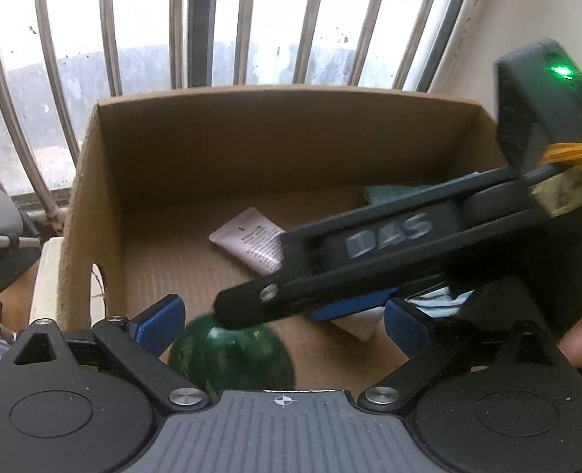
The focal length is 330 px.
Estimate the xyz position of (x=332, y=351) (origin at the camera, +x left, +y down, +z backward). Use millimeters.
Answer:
(-29, 80, -220)

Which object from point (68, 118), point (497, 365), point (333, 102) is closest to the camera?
point (497, 365)

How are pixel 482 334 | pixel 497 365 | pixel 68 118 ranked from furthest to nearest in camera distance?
pixel 68 118 > pixel 482 334 > pixel 497 365

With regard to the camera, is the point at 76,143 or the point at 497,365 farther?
the point at 76,143

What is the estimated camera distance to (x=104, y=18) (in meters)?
0.418

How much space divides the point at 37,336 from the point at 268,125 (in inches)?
8.71

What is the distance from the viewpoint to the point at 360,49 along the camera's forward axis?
56.8cm

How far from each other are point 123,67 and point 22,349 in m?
0.623

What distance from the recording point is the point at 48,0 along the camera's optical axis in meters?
0.347

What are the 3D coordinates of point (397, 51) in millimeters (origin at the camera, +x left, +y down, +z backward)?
(-227, -388, -601)

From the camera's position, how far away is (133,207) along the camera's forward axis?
27.1 centimetres

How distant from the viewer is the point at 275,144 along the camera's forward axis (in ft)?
0.886

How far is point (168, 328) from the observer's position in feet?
0.390

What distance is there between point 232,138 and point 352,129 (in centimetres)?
10.4

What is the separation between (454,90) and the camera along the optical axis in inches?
27.51

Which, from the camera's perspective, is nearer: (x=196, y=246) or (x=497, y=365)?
(x=497, y=365)

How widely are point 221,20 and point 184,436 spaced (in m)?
0.630

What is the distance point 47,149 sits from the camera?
0.603m

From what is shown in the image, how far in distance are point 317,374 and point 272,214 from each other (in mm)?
142

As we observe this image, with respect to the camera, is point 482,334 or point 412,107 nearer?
point 482,334

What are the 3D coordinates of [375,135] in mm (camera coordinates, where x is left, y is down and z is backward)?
(-78, -92, -289)

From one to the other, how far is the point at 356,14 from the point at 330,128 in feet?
1.372

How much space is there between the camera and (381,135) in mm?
290
